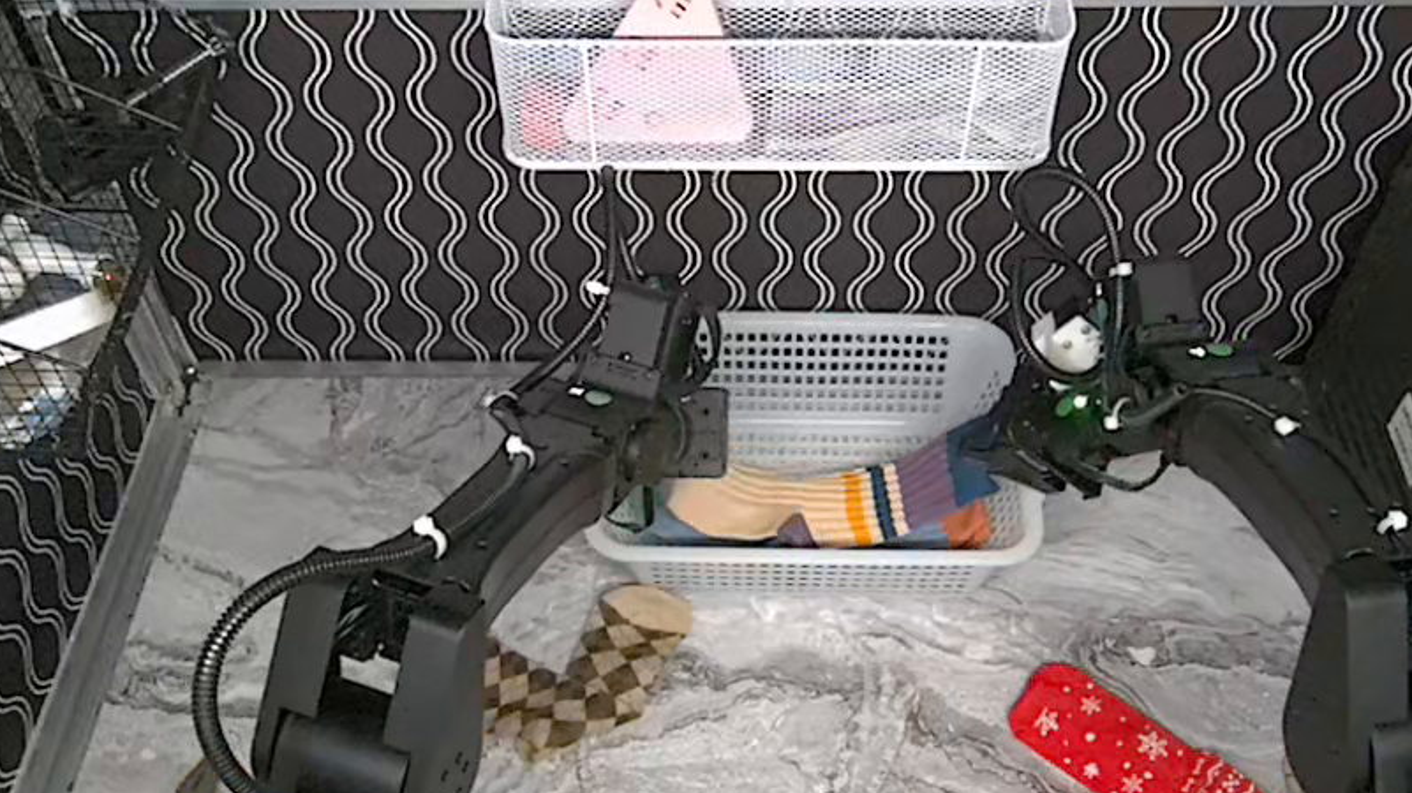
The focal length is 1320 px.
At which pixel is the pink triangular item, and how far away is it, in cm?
(670, 74), 87.8 cm
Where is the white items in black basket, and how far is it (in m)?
(16, 363), 0.744 m
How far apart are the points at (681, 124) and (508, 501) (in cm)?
35.1
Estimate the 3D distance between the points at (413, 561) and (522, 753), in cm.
37.0
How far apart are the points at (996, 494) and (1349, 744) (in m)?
0.42
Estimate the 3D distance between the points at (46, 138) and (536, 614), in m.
0.50
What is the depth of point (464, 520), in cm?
66.4
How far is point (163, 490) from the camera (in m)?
1.16
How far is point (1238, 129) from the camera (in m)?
1.08
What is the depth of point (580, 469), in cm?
73.3
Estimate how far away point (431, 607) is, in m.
0.60
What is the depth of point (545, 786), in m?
0.97
